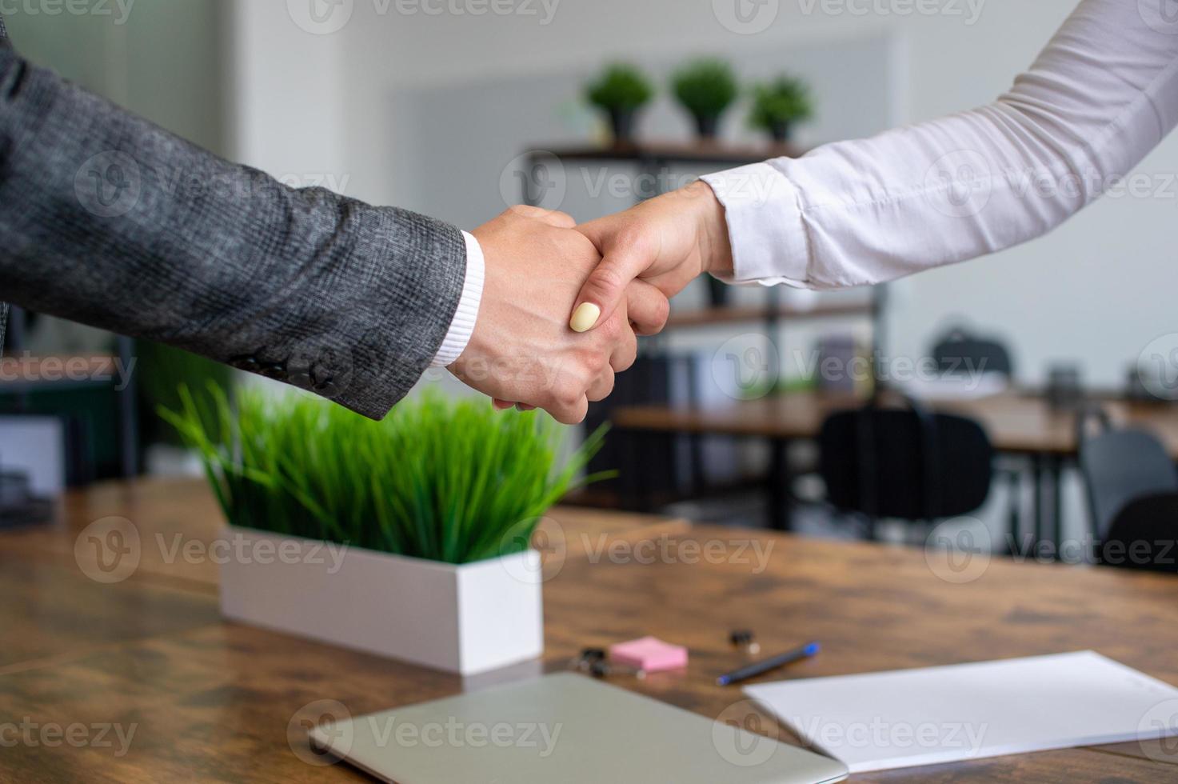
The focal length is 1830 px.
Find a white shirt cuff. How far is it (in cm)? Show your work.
Position in the image: (465, 306)
Opposite edges: (449, 365), (477, 241)
Span in pixels = √((477 − 449)² + (365 − 241)²) = 127 px
Actual span ≈ 8.6 cm
Depth = focal length × actual span ÷ span in pixels = 1830 × 8.6 ÷ 127 = 123.9 cm
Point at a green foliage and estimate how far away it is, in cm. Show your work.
Position in the image: (381, 473)
Opposite edges: (159, 413), (604, 477)
Span in pixels = √((604 − 159)² + (477 − 413)²) = 450 px
Actual span ≈ 34.0 cm
Depth = focal length × actual span ÷ span in pixels = 1830 × 34.0 ÷ 450 = 138.3 cm
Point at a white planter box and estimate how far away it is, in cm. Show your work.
Position in the image: (388, 600)
Opposite edges: (223, 574), (543, 624)
Span in pixels = √((543 − 223)² + (624 − 574)²) = 324 px
Actual span ≈ 23.6 cm
Depth = focal length × actual span ÷ span in pixels = 1830 × 23.6 ÷ 324 = 133.3 cm
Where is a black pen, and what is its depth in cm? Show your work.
Position in the image: (768, 664)
Opposite edges: (716, 682), (820, 646)
Span in pixels = √((820 − 716)² + (682 − 646)²) = 110 px
Actual span ≈ 7.6 cm
Depth = focal length × actual span ÷ span in pixels = 1830 × 7.6 ÷ 110 = 126.4 cm
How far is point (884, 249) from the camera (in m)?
1.43
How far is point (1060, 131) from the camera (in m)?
1.42
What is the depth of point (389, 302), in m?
1.18
